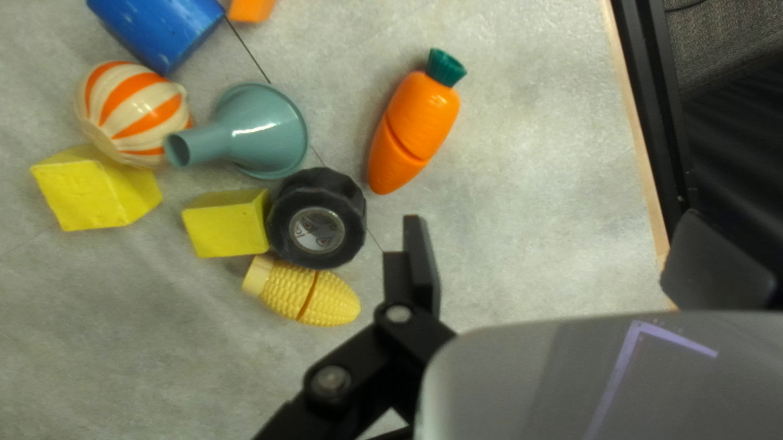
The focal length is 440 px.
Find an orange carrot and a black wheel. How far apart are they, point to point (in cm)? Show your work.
Orange carrot: pixel (415, 131), depth ≈ 21.5 cm
Black wheel: pixel (316, 218), depth ≈ 24.4 cm
Offset in the image plane ≈ 6.8 cm
Depth offset = 24.4 - 21.5 = 2.9 cm
Distance = √(offset in the image plane² + depth offset²) = √(6.8² + 2.9²) = 7.4 cm
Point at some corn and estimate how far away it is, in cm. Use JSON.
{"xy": [302, 293], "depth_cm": 26.7}
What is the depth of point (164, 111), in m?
0.20
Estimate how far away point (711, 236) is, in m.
0.13
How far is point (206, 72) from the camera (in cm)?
22.9
